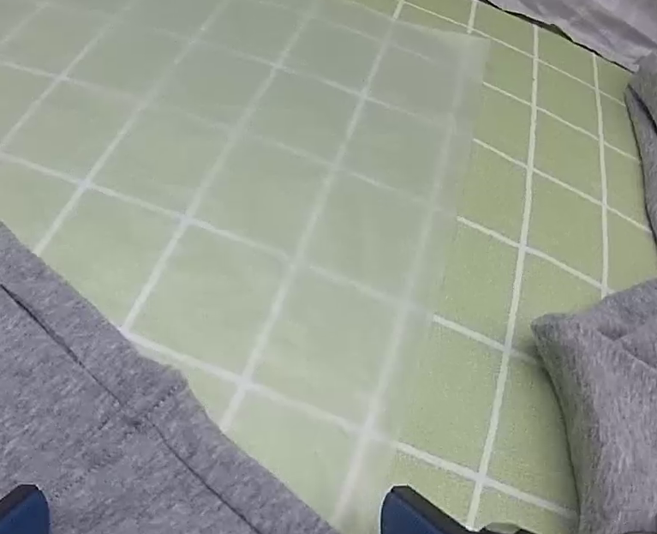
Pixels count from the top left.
Guess how far pixel (636, 87) is from the lens. Give it in meters.
=> 0.32
Guess how far pixel (522, 312) is from the lens. Give it in meters.
=> 0.22
Guess how far pixel (516, 13) is from the lens. Give it in meters.
=> 0.35
Guess how far pixel (574, 84) is from the lens. Give it in meters.
=> 0.32
Guess how far pixel (609, 82) is from the lens. Give it in meters.
=> 0.34
